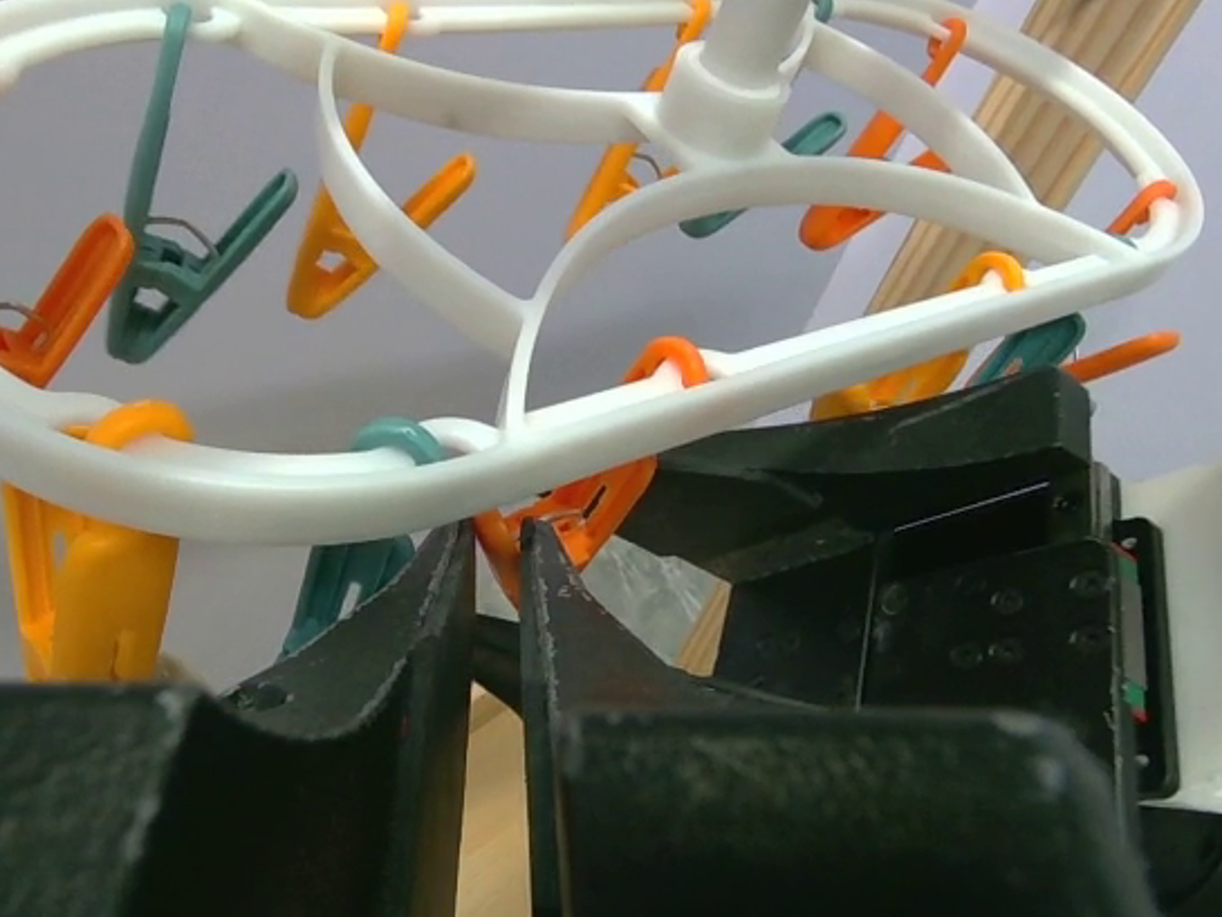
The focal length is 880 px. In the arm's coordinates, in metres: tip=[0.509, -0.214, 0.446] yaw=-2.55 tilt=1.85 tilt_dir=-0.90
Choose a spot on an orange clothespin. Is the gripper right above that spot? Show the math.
Orange clothespin: pixel (93, 604)
Spot straight below the gripper: (500, 536)
Gap right in the image ≈ -0.053 m
Gap up in the image ≈ -0.033 m
Image right, in the arm's axes = (cos(yaw), sin(yaw)) = (cos(-2.55), sin(-2.55)) = (-0.830, -0.558)
Image up, in the arm's axes = (-sin(yaw), cos(yaw)) = (0.558, -0.830)
Move = gap right * image right + gap up * image up = -0.053 * (-0.830, -0.558) + (-0.033) * (0.558, -0.830) = (0.026, 0.057) m
Goal = tip + move = (0.509, -0.214) + (0.026, 0.057) = (0.535, -0.157) m
Distance to move = sqrt(0.026^2 + 0.057^2) = 0.063 m
Lined up (within 0.02 m)? 0.063 >= 0.02, so no
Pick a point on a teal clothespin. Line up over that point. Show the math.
Teal clothespin: pixel (366, 566)
Spot straight below the gripper: (500, 536)
Gap right in the image ≈ -0.020 m
Gap up in the image ≈ -0.019 m
Image right, in the arm's axes = (cos(yaw), sin(yaw)) = (cos(-2.55), sin(-2.55)) = (-0.830, -0.558)
Image up, in the arm's axes = (-sin(yaw), cos(yaw)) = (0.558, -0.830)
Move = gap right * image right + gap up * image up = -0.020 * (-0.830, -0.558) + (-0.019) * (0.558, -0.830) = (0.006, 0.027) m
Goal = tip + move = (0.509, -0.214) + (0.006, 0.027) = (0.515, -0.187) m
Distance to move = sqrt(0.006^2 + 0.027^2) = 0.028 m
Lined up already (within 0.02 m)? 0.028 >= 0.02, so no
